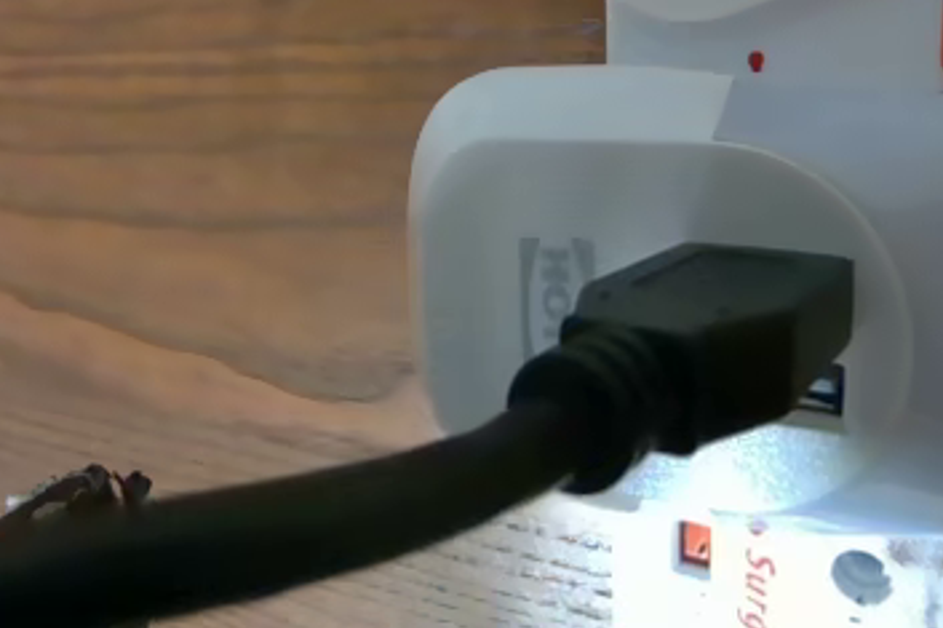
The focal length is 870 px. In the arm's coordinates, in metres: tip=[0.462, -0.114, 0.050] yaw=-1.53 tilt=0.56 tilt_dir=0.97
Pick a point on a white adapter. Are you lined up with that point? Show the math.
White adapter: pixel (589, 164)
Where the gripper would land: (689, 372)
Error right in the picture ≈ 0.008 m (measured in the arm's xy plane; from this camera angle, the point appears left of the landing spot)
Error up in the picture ≈ 0.040 m
Picture right, in the arm's axes = (cos(yaw), sin(yaw)) = (cos(-1.53), sin(-1.53)) = (0.041, -0.999)
Picture up, in the arm's axes = (-sin(yaw), cos(yaw)) = (0.999, 0.041)
Move = error right × picture right + error up × picture up = 0.008 × (0.041, -0.999) + 0.040 × (0.999, 0.041) = (0.040, -0.006) m
Target = tip + move = (0.462, -0.114) + (0.040, -0.006) = (0.502, -0.120) m
Distance to move = √(0.040² + (-0.006)²) = 0.040 m
Lined up (within 0.02 m)? 0.040 ≥ 0.02, so no
